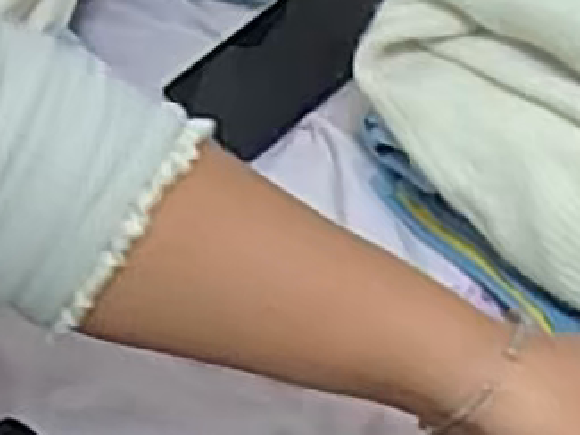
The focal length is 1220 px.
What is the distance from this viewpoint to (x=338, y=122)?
70.8 cm

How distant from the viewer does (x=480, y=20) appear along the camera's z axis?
627 millimetres

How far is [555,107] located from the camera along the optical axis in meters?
0.599

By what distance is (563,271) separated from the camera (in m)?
0.597

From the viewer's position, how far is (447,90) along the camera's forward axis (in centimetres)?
62.2

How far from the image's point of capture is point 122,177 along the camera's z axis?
0.385m

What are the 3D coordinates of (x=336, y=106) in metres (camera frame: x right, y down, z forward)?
(0.027, -0.065, 0.710)

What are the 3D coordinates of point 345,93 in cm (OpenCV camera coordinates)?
(3.2, -7.2, 70.8)

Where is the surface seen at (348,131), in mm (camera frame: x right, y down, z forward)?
(34, -50, 703)

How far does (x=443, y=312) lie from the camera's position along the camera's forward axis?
0.415 metres

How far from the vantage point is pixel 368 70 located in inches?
25.05

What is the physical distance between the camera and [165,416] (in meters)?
0.648
